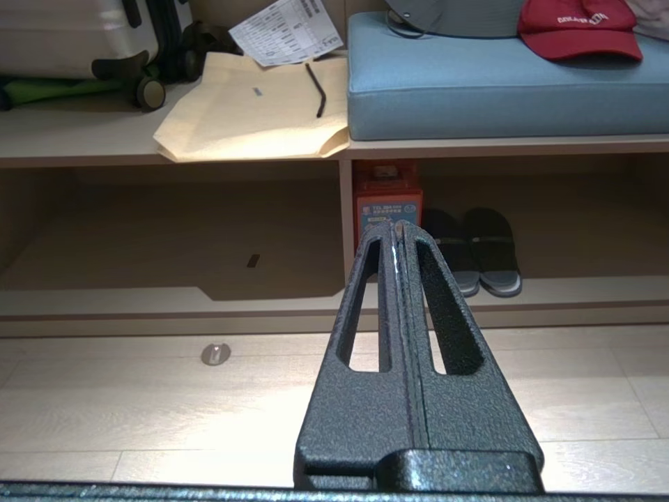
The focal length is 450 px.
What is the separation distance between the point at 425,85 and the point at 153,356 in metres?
0.733

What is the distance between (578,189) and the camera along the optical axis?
1.184 m

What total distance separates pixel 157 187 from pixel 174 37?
0.503 meters

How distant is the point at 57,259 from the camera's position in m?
1.084

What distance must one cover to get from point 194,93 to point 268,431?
0.632 metres

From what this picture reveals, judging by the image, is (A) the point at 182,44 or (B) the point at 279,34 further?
(B) the point at 279,34

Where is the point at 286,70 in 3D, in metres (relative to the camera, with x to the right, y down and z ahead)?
(-0.101, -0.379, 0.965)

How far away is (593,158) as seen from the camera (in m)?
1.216

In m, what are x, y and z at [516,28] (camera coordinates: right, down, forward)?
(0.311, -0.381, 0.764)

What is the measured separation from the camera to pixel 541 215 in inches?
43.75

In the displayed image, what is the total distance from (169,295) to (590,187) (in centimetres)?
108.8

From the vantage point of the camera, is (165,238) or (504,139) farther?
(165,238)

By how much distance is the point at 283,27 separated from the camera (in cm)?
101.4

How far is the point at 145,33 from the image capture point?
800 millimetres

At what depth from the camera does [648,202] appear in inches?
44.25

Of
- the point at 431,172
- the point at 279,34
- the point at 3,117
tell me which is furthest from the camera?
the point at 431,172

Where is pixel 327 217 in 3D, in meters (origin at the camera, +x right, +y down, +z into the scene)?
(-0.017, -0.083, 1.141)

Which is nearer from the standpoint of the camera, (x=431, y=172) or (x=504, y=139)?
(x=504, y=139)

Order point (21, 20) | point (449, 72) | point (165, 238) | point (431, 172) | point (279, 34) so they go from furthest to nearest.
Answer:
1. point (431, 172)
2. point (165, 238)
3. point (279, 34)
4. point (21, 20)
5. point (449, 72)

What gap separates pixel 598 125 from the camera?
0.690 m

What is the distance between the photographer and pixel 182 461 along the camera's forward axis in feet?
2.514

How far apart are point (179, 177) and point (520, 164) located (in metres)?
0.958

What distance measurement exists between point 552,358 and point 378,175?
0.507m
